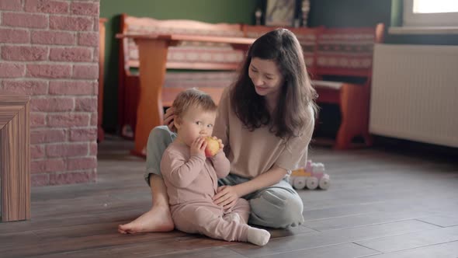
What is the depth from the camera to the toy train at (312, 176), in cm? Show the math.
Edge pixels: (289, 177), (330, 177)
Real size parallel to the image plane ≈ 19.5 cm
Size in the image = 330 − 289 = 41 px
Focal length ≈ 640 px
Depth = focal length × real size ÷ size in the image = 640 × 19.5 ÷ 41 = 304.4 cm
